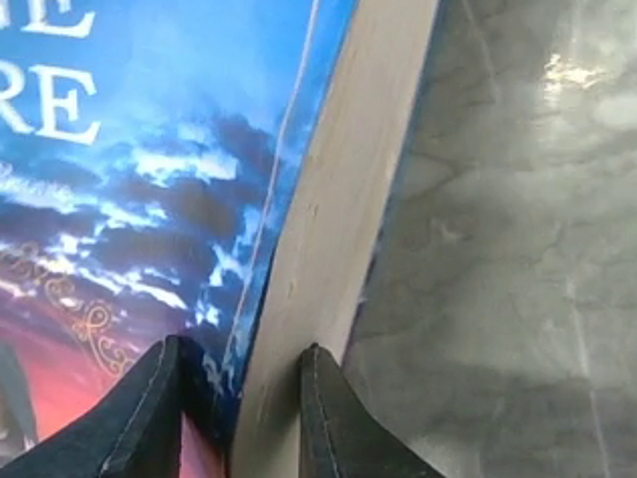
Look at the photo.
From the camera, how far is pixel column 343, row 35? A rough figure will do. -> 11 centimetres.
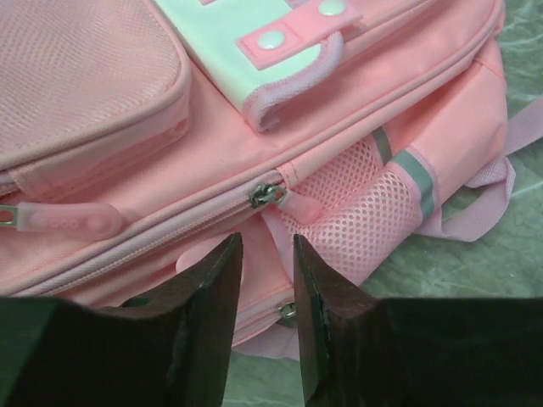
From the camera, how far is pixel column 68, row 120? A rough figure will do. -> 12 centimetres.
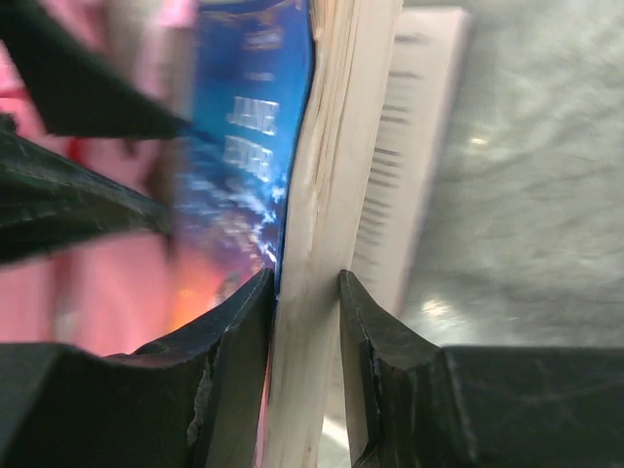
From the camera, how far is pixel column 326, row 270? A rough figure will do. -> 14 centimetres.
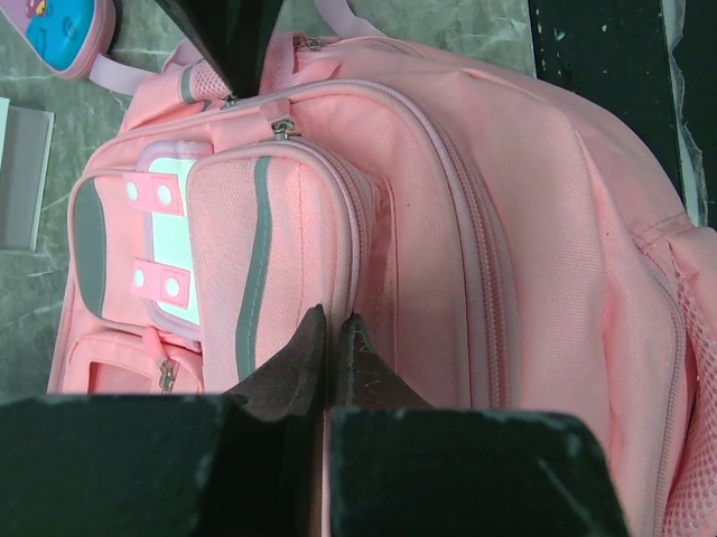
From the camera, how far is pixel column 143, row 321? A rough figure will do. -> 30 centimetres.
